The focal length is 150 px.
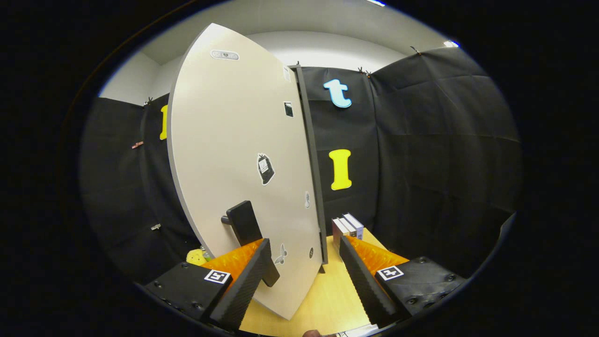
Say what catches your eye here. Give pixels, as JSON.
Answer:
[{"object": "wooden counter", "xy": [327, 295]}, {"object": "shoe cabinet door", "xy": [238, 164]}]

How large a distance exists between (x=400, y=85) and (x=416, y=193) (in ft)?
3.152

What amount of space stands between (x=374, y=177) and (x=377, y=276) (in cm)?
129.1

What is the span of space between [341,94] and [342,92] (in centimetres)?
3.0

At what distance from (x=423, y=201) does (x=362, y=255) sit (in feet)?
3.762

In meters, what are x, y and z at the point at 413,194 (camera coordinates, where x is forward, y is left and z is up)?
(0.948, -0.839, -0.170)

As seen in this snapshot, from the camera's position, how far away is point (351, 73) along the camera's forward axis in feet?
3.401

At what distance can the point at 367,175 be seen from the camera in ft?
3.974

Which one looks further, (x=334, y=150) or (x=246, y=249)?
(x=334, y=150)

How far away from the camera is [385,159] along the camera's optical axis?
3.785ft

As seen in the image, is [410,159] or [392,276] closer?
[392,276]

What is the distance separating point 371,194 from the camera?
124.9cm

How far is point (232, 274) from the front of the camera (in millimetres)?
74

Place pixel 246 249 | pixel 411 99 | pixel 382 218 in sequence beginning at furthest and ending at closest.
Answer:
pixel 382 218
pixel 411 99
pixel 246 249

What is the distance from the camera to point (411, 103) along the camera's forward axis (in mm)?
801

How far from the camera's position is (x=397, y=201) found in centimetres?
108.8

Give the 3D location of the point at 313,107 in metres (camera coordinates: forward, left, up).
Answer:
(1.056, -0.077, 0.577)

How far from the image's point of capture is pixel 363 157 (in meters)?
1.180
